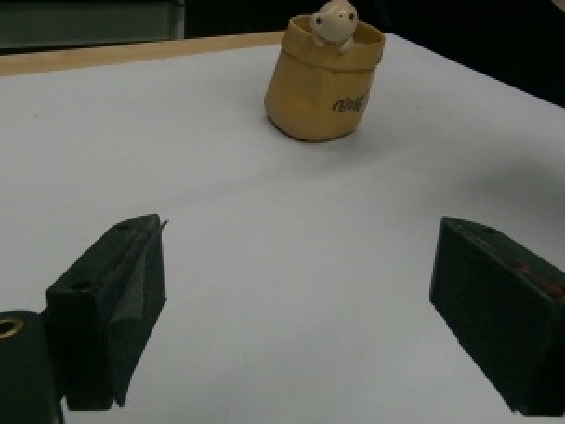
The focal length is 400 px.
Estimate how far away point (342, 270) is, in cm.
22.6
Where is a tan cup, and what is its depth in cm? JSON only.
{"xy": [322, 77], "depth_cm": 29.2}
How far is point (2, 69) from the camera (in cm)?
38.1
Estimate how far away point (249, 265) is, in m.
0.218
